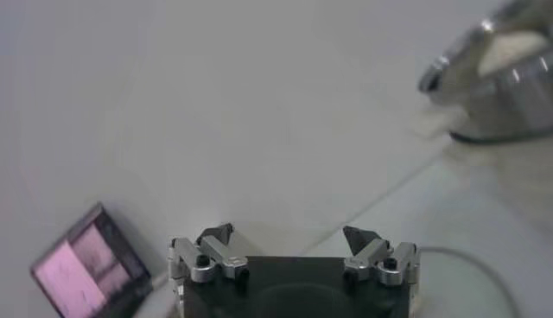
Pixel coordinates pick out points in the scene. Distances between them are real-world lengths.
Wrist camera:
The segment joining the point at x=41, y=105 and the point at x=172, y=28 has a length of 46.6 cm.
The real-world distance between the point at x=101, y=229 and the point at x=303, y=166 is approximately 60.2 cm.
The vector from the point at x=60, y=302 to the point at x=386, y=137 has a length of 106.3 cm.
